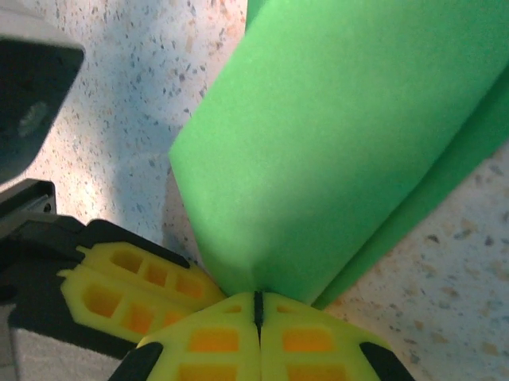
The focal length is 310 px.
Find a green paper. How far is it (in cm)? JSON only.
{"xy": [338, 101], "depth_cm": 6.3}
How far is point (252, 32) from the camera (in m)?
0.07
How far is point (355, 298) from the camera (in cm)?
8.2
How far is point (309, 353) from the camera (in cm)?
5.9
